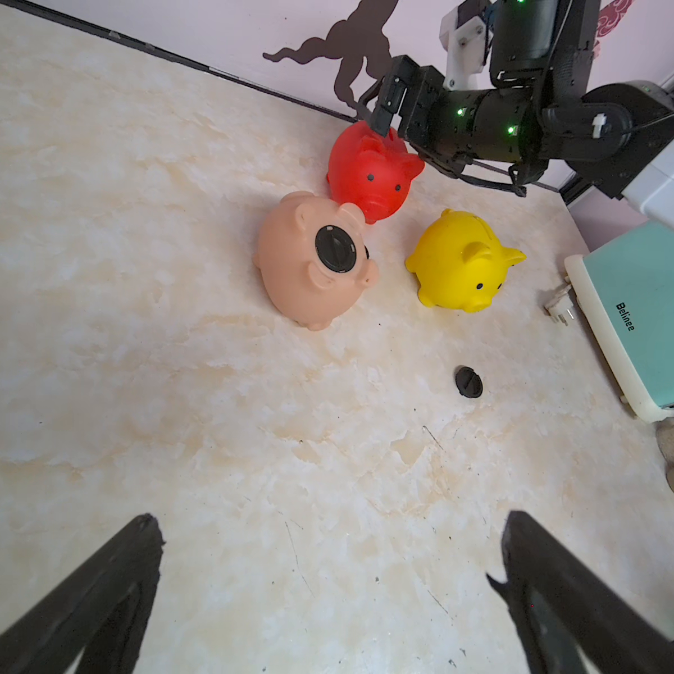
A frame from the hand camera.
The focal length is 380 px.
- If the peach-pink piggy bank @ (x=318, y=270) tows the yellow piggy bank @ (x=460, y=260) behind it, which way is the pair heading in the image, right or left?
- left
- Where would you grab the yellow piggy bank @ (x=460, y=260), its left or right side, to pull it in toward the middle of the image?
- left
